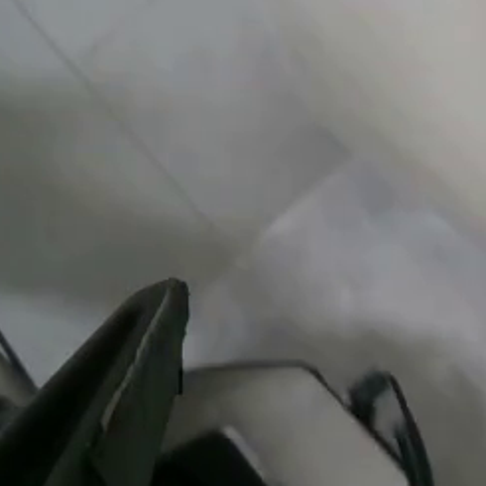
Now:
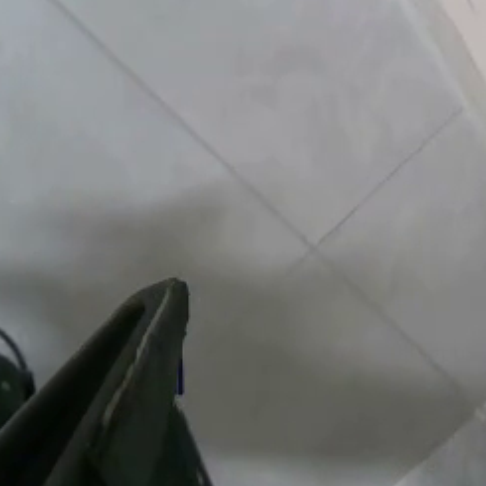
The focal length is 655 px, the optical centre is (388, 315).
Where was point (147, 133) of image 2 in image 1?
out of view
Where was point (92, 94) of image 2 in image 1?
out of view
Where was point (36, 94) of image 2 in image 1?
out of view
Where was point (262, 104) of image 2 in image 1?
out of view
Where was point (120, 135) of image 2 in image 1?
out of view
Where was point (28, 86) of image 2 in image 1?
out of view
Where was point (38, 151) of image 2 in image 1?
out of view
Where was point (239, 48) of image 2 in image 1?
out of view
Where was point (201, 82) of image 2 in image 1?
out of view
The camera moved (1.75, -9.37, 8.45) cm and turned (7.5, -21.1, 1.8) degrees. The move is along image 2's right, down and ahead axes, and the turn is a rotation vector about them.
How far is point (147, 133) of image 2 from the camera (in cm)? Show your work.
Same point in image 1: out of view, so can't triangulate
Estimated depth ≈ 66.5 cm
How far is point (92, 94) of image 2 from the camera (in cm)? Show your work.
Same point in image 1: out of view, so can't triangulate
Estimated depth ≈ 62.9 cm
